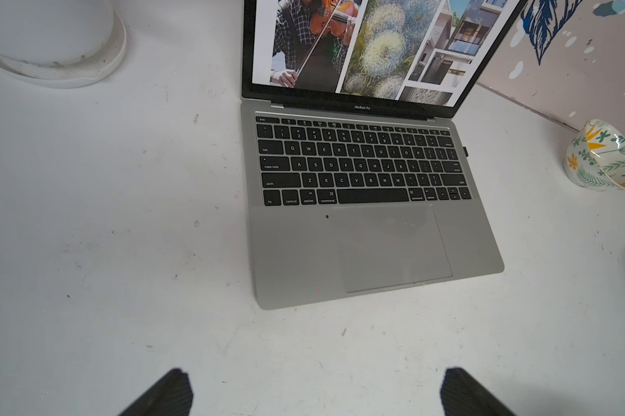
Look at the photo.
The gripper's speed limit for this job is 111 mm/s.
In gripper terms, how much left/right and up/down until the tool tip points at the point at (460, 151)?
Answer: That's 20.3 cm right and 0.4 cm up.
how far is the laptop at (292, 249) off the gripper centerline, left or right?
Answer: 2.6 cm left, more or less.
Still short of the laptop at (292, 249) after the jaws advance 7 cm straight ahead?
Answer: yep
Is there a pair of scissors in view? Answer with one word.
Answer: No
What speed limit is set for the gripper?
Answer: The gripper's speed limit is 111 mm/s.
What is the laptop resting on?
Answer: A white surface
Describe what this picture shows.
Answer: An open silver laptop with photos on its screen sits on a white surface, with a floral-patterned cup to the right and part of a rounded white object at the top left.
